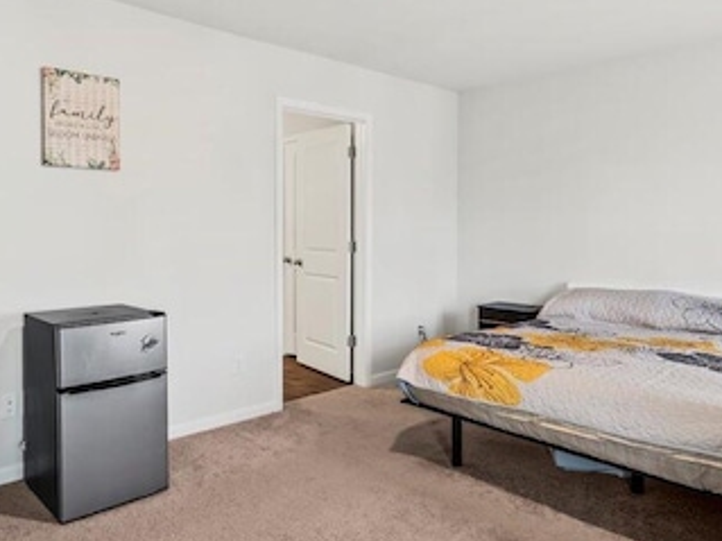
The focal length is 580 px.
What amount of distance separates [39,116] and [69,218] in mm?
533

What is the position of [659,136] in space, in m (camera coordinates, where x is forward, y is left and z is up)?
(4.27, -2.06, 0.96)

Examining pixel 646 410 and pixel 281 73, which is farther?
pixel 281 73

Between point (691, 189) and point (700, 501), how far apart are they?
2143 millimetres

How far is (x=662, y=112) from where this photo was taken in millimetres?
4250

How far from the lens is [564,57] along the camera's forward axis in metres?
4.33

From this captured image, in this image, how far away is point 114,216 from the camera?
10.1 ft

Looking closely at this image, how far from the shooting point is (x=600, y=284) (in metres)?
4.57

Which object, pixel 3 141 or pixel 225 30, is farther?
pixel 225 30

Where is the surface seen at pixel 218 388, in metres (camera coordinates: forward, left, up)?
(3.65, 0.92, -0.73)

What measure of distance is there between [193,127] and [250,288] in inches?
43.0

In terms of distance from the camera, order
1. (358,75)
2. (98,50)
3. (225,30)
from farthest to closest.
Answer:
(358,75), (225,30), (98,50)

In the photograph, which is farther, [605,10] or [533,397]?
[605,10]

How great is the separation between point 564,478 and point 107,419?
2.26 m

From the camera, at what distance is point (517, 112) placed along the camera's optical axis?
4.96 meters

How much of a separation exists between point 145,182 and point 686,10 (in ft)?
10.7

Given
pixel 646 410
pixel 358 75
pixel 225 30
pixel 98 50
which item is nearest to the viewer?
pixel 646 410

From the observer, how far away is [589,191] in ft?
15.1

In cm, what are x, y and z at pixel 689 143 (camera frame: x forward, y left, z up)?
(416, -220, 88)

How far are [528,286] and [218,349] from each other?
2.63 metres

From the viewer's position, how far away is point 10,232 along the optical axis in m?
2.69

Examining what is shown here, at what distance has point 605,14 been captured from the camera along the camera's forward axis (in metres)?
3.48

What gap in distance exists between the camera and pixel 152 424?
107 inches
